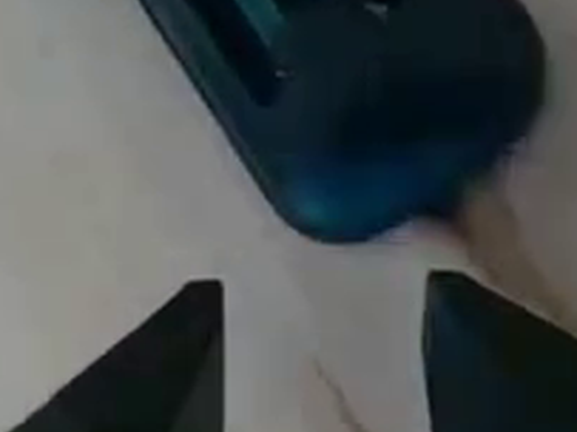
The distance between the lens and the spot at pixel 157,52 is 141mm.
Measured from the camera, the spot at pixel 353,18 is 116mm away.
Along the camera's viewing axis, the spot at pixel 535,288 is 122mm out.
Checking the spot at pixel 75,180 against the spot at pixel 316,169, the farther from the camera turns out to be the spot at pixel 75,180.
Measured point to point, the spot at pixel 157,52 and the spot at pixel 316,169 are 37mm apart.
